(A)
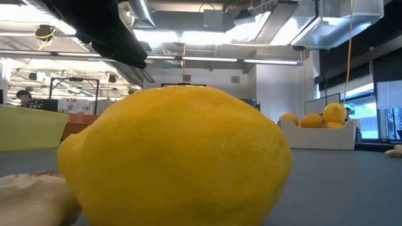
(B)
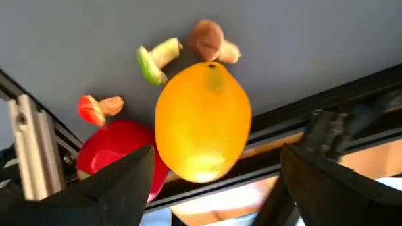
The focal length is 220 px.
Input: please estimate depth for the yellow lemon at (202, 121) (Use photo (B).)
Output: 11.1 centimetres
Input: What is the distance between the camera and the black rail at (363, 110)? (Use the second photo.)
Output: 15.1 centimetres
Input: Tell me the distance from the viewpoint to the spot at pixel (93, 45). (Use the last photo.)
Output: 14.1 centimetres
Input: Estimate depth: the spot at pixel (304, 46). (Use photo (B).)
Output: 14.8 centimetres
